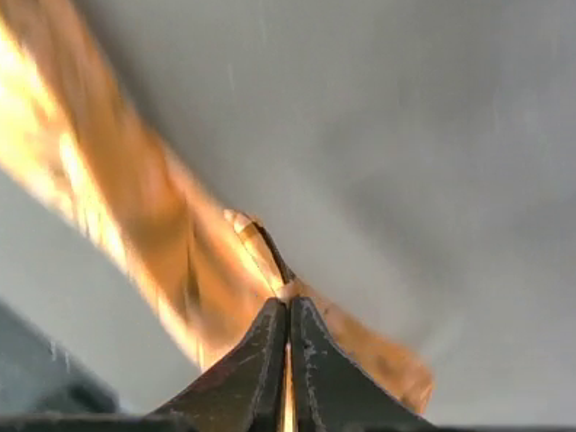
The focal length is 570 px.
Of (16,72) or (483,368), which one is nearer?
(16,72)

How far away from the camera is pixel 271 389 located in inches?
3.45

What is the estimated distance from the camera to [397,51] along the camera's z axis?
0.170m

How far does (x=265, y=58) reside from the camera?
0.598 ft

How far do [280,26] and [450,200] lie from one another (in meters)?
0.081

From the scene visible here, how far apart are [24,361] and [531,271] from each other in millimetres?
276

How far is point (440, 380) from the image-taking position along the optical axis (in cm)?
25.1

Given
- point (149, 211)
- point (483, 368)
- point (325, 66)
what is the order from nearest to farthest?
1. point (325, 66)
2. point (149, 211)
3. point (483, 368)

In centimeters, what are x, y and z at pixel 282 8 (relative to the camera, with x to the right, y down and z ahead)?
(-0.1, -6.2, 17.1)

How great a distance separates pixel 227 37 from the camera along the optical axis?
0.181 m

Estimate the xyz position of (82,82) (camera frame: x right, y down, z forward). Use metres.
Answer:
(-0.067, -0.043, 0.187)

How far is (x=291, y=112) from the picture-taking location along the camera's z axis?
19.1cm

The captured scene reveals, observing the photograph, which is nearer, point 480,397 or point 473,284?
point 473,284

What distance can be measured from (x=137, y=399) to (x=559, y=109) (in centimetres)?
26.6

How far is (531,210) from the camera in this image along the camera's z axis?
19.0 cm

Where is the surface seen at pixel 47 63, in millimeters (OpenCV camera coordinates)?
(-76, -48, 183)

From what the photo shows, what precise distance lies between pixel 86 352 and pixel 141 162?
155mm

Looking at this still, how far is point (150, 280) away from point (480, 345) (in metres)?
0.135

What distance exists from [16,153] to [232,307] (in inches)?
3.78

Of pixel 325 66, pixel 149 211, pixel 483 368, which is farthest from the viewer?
pixel 483 368

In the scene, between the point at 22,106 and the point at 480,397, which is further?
the point at 480,397

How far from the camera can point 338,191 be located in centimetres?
20.5

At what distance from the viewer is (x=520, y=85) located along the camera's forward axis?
166 mm
